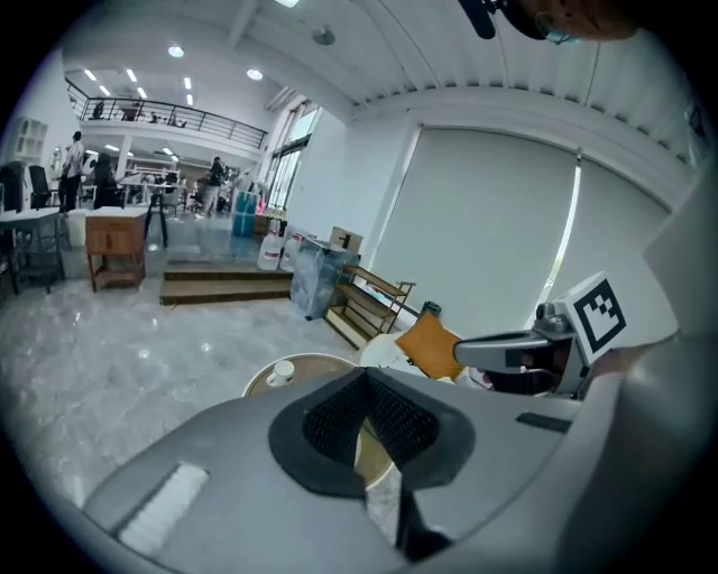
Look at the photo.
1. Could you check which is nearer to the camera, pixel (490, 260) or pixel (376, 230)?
Pixel (490, 260).
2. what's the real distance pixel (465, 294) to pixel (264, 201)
5.93 m.
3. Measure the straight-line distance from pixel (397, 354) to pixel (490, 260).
1.18 m.
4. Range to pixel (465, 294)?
1.48 m.
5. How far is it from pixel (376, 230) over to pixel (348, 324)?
1.13 m.
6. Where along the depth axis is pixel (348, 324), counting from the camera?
1.70 m.
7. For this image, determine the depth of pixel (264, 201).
4.69 m.
